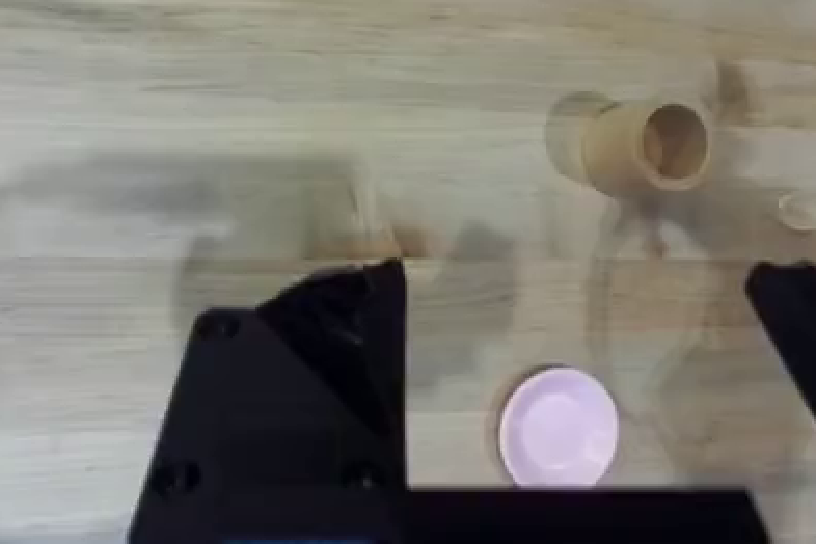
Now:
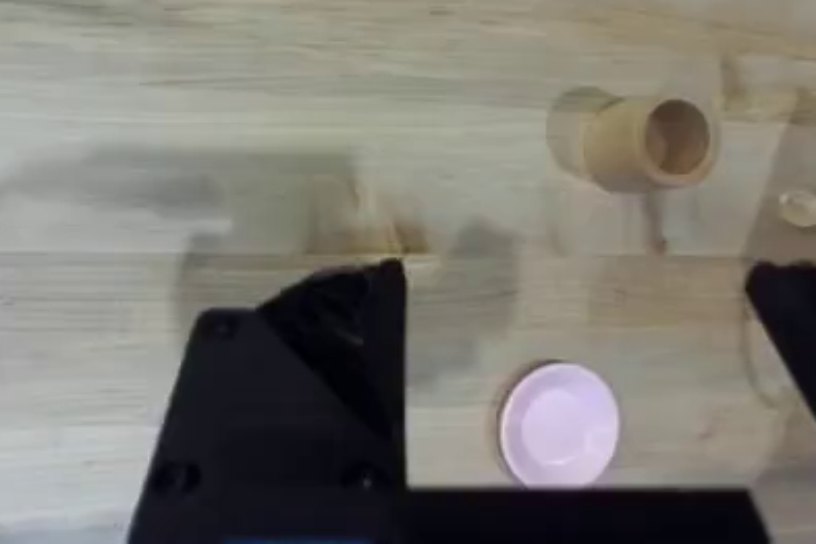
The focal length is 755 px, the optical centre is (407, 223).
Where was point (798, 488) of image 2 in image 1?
[795, 493]
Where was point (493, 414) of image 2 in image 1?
[492, 419]
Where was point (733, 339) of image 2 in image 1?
[732, 343]
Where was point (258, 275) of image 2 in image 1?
[258, 278]
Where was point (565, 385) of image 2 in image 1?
[564, 390]
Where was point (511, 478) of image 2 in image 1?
[511, 481]
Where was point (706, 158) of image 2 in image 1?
[704, 163]
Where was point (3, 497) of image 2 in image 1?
[2, 502]
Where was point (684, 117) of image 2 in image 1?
[682, 121]
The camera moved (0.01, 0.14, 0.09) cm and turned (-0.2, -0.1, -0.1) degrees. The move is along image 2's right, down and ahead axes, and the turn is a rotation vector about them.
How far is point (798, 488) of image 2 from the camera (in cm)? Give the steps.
Match in image 1: (795, 493)
Lens distortion: small
With the camera's turn undone = (795, 493) rotated by (0.2, 0.1, 0.1) degrees = (796, 491)
Parallax in y = 491 - 488 = 3 px, too small to triangulate
Depth ~ 52.3 cm
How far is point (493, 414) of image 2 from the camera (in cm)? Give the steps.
Match in image 1: (492, 419)
Lens distortion: small
With the camera's turn undone = (492, 419) rotated by (0.2, 0.1, 0.1) degrees = (493, 416)
Parallax in y = 416 - 414 = 2 px, too small to triangulate
Depth ~ 46.3 cm
